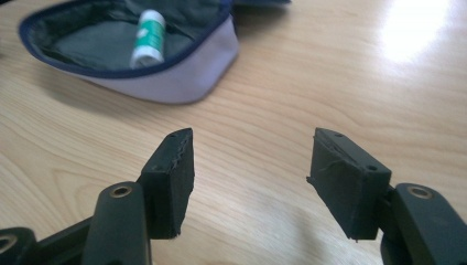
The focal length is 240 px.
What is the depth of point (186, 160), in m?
0.09
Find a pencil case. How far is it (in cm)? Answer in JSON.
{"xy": [78, 35], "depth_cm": 27.8}
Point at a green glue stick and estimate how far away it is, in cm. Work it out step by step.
Location: (148, 52)
Edges: (136, 38), (163, 39)
Span in pixels = sqrt((163 - 136)^2 + (39 - 38)^2) = 27 px
True span ≈ 2.4 cm
Depth = focal length * true span / span in pixels = 240 * 2.4 / 27 = 21.3 cm
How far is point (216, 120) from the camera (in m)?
0.18
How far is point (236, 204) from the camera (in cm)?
13.5
